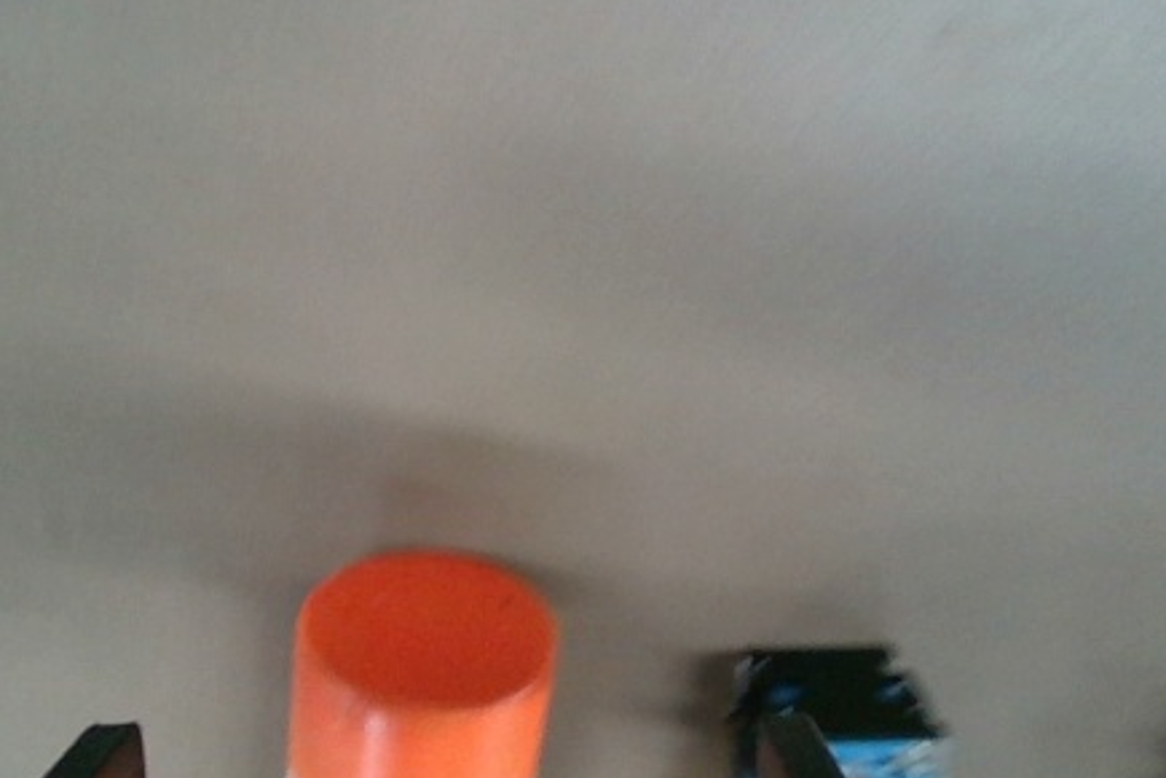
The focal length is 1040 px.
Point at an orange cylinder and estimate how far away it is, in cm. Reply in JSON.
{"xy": [422, 645], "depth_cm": 17.8}
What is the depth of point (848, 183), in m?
0.178
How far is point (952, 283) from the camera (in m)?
0.186
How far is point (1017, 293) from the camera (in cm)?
18.7
